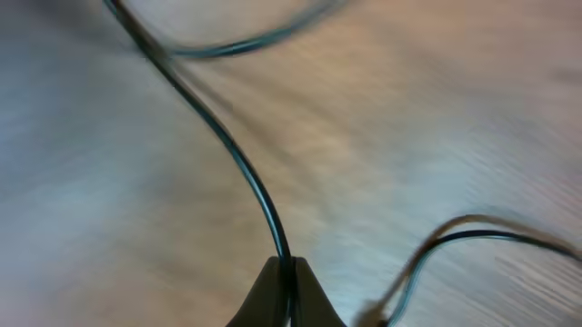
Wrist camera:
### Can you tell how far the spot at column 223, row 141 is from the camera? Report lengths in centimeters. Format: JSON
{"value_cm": 11.3}

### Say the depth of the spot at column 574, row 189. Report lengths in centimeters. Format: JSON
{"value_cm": 12.2}

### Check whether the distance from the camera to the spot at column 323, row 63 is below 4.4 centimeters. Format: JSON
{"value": false}

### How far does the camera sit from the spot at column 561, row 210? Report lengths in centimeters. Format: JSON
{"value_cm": 12.6}

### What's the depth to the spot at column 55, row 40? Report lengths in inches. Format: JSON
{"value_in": 3.9}

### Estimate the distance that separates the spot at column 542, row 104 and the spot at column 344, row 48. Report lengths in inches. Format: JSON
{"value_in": 3.1}

